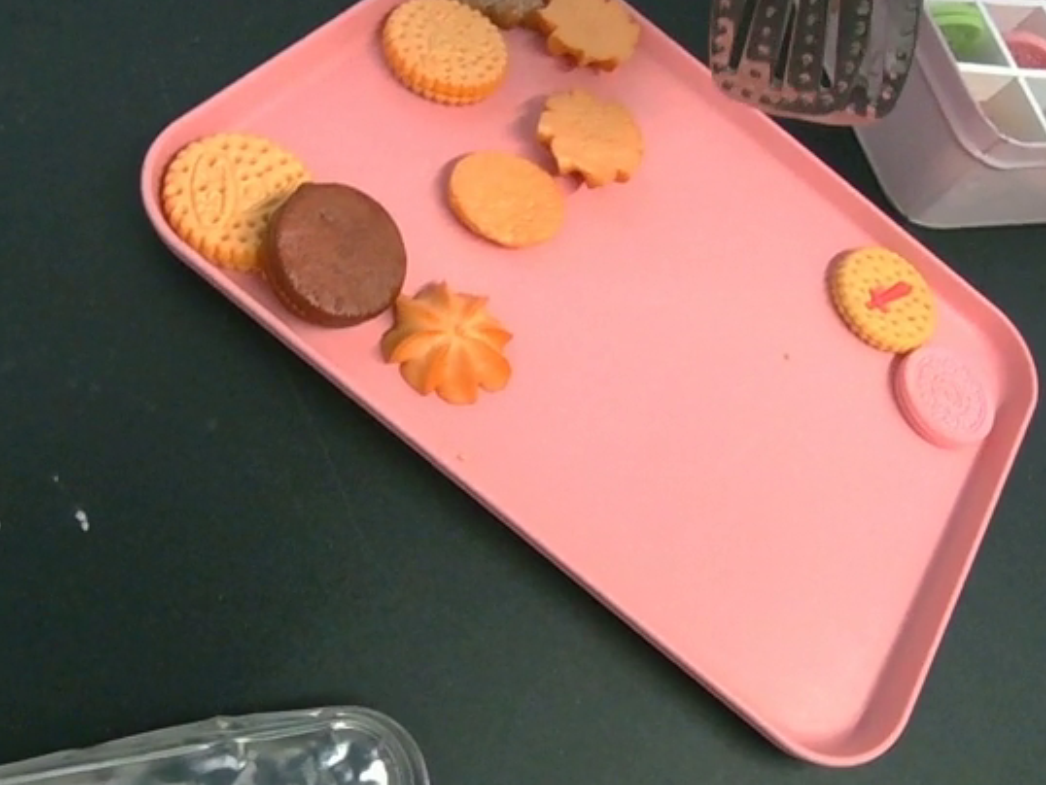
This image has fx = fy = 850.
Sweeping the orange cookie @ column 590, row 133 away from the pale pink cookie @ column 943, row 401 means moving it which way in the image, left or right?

left

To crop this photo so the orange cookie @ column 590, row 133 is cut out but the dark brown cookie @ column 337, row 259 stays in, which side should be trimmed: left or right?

right

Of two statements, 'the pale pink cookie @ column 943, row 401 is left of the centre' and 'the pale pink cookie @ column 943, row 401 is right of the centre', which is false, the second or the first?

the first

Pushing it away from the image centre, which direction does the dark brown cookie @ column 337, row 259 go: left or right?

left

